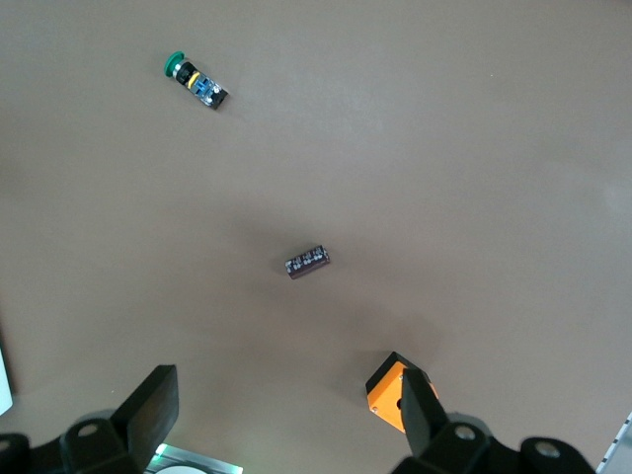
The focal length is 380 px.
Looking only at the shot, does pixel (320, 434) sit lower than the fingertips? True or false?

True

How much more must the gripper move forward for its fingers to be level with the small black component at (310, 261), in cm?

About 39.3 cm

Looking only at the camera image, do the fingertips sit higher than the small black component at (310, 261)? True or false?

False

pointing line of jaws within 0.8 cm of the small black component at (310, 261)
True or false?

False

